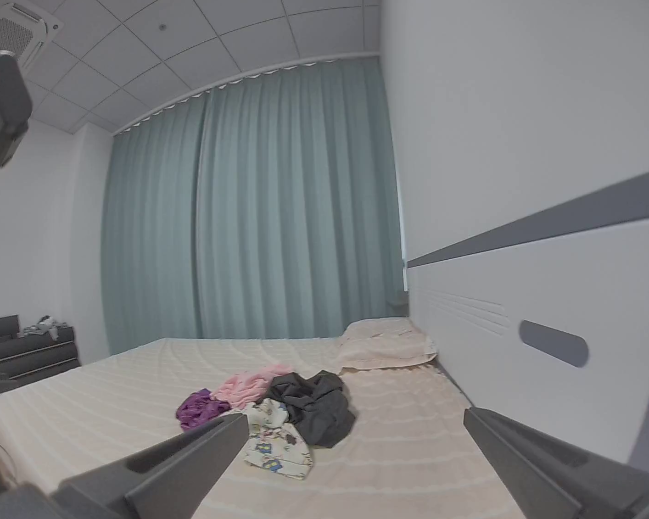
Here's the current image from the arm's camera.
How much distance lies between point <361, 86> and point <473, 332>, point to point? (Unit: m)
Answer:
Around 2.29 m
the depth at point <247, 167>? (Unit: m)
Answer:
Around 2.02 m
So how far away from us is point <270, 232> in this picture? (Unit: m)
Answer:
Around 1.93 m
